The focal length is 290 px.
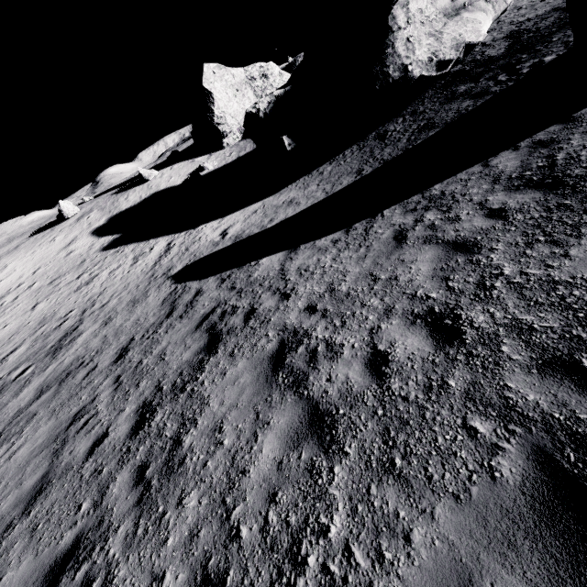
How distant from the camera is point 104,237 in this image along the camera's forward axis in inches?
1004

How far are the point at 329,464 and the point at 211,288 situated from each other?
8.31m

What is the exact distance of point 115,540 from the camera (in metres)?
3.88

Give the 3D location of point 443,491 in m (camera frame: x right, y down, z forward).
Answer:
(1.33, 1.75, 2.60)

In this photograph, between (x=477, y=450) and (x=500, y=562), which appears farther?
(x=477, y=450)

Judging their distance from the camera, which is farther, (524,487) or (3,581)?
(3,581)

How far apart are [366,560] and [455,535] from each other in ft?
2.52

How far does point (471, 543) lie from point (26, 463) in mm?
8710

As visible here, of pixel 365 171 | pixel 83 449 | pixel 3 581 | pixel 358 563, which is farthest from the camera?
pixel 365 171

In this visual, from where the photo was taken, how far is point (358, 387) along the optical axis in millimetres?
4023

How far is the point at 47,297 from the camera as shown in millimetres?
18688

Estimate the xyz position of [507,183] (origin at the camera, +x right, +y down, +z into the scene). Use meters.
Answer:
(4.69, -2.40, 6.43)

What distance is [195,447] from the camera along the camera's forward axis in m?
4.58

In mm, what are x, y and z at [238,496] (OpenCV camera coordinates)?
(-672, 2461, 3555)

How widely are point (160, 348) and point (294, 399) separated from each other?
553 centimetres

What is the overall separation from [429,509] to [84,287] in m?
21.0

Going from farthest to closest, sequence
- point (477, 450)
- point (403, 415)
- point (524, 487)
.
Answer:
point (403, 415), point (477, 450), point (524, 487)

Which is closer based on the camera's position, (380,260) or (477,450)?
(477,450)

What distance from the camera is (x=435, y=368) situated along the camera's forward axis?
367cm

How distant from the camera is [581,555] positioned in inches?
76.0

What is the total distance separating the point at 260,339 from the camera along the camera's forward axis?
628 centimetres

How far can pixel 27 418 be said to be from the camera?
8.41 meters

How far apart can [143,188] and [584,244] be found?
3572 centimetres
